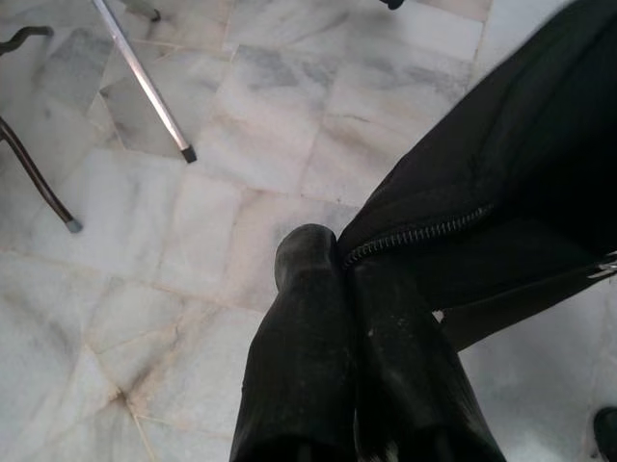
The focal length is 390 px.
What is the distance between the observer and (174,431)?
2.322ft

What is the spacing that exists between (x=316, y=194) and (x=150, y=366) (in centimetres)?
46.5

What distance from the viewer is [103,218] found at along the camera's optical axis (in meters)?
0.842

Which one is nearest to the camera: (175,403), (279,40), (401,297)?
(401,297)

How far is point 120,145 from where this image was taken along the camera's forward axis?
0.883 metres

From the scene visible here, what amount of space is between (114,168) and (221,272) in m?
0.359

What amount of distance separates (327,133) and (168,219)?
38.2 centimetres

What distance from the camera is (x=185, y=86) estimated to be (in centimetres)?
90.8

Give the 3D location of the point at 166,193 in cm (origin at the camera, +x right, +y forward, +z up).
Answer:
(-30.3, 83.2, 8.6)

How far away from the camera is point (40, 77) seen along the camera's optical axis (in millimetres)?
982

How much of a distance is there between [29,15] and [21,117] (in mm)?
335

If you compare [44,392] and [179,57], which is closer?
[44,392]

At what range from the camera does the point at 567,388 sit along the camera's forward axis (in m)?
0.618

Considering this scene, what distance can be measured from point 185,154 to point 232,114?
0.142 m

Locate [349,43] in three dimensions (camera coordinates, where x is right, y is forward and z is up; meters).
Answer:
(0.096, 0.878, 0.434)

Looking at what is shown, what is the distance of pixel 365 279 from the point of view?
7.1cm

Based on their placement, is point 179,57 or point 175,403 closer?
point 175,403

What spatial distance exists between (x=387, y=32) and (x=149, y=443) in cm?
97.8

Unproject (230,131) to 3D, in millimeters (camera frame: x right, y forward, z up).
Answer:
(-169, 855, 227)

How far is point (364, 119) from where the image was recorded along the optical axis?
82.0 centimetres

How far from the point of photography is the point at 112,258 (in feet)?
2.674

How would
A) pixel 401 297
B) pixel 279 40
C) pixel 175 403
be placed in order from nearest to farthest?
pixel 401 297, pixel 175 403, pixel 279 40
